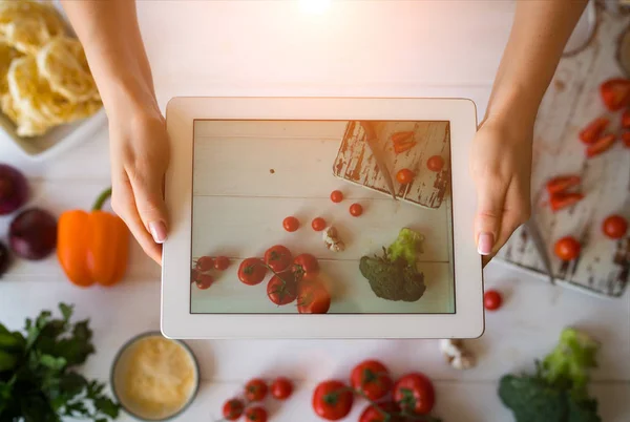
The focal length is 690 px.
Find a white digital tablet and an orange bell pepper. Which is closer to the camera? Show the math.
White digital tablet: at (319, 220), depth ≈ 56.3 cm
Orange bell pepper: at (92, 245), depth ≈ 72.5 cm
Comparison: 56.3 < 72.5
Closer to the camera: white digital tablet
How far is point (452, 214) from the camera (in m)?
0.550
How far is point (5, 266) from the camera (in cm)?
75.6
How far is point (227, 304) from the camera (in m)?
0.551
